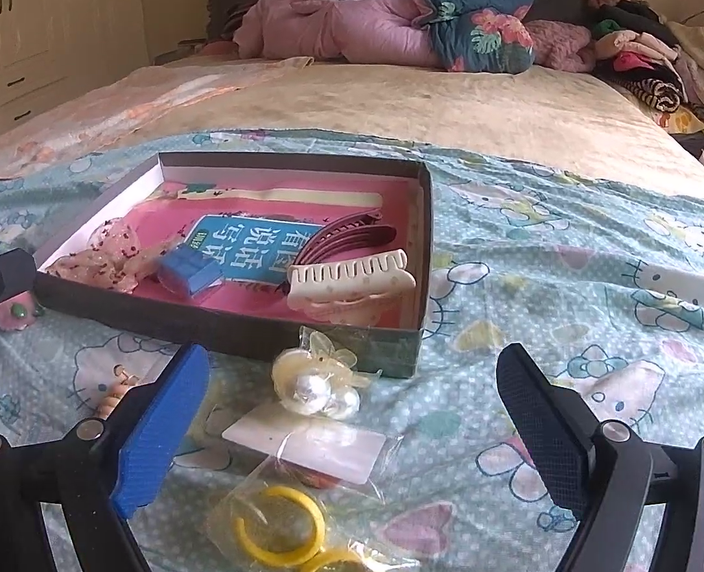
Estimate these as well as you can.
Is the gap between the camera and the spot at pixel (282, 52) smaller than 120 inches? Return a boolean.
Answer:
true
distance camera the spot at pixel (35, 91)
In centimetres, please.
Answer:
154.5 centimetres
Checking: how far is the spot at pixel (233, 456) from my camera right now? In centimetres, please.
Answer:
17.6 centimetres
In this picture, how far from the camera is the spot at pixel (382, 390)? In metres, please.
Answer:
0.207 metres
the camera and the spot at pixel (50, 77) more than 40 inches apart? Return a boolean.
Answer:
true
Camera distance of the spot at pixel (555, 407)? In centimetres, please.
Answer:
8.0 centimetres
